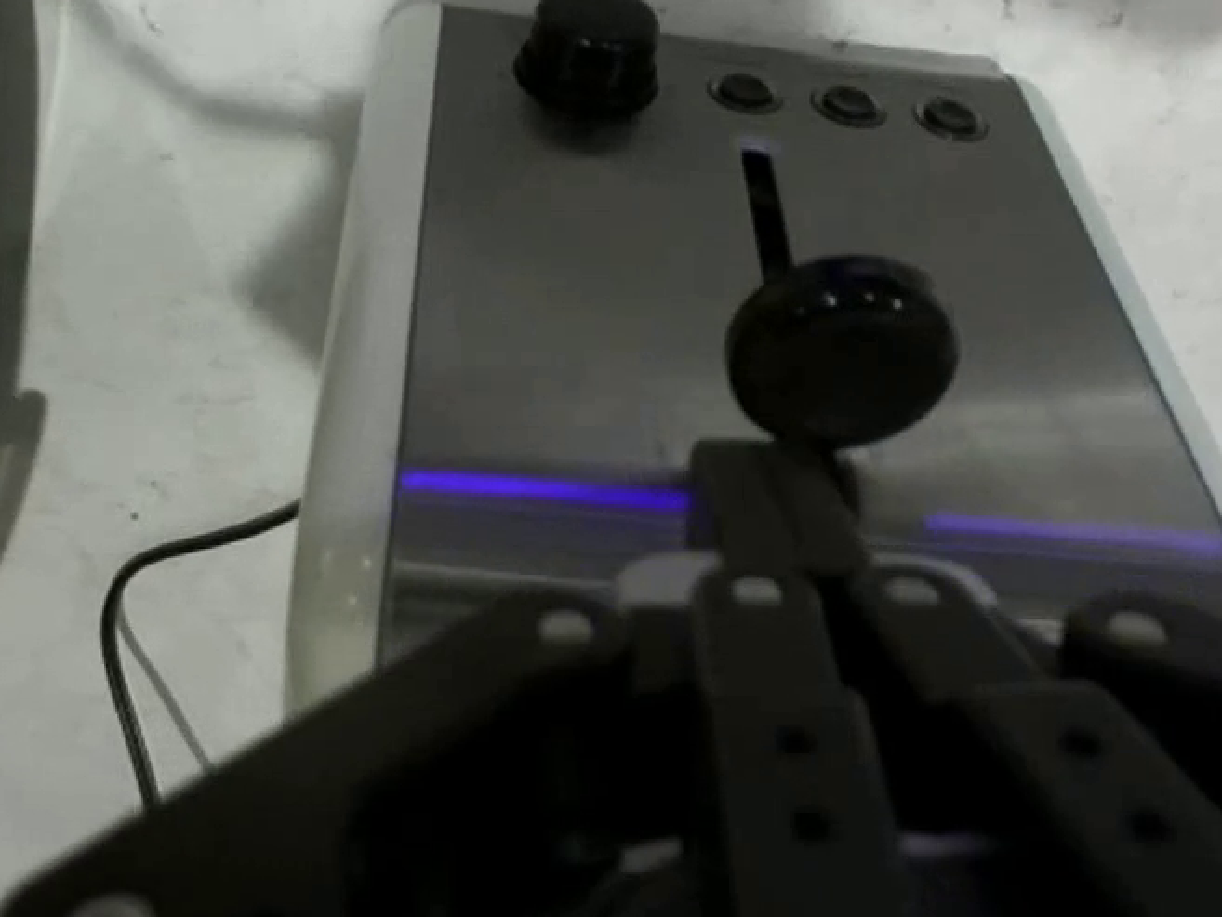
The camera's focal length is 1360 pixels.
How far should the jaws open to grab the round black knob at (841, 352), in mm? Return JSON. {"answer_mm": 32}
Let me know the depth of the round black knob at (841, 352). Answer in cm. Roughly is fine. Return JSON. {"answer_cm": 19}
